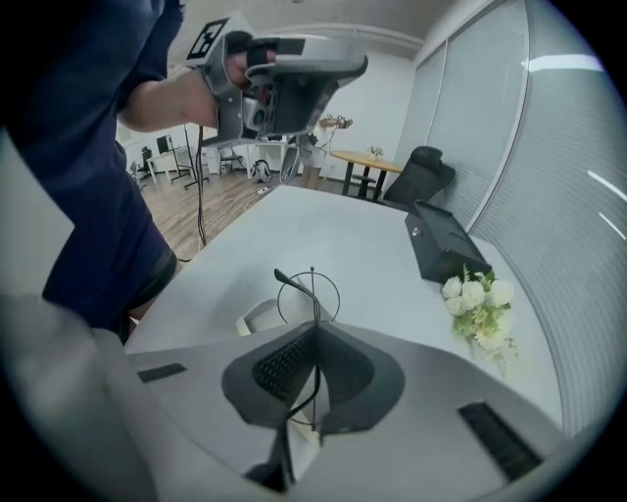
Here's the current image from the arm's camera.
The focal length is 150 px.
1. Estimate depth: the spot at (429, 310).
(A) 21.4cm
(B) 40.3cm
(A)
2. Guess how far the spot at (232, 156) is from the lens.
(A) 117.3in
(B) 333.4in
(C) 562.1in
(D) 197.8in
(A)
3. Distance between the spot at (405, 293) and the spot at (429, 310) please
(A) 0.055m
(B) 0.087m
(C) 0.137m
(A)
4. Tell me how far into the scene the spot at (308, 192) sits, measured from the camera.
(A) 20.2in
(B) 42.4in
(A)
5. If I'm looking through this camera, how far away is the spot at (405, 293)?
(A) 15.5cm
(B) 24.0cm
(B)
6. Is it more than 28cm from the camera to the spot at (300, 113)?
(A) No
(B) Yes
(A)
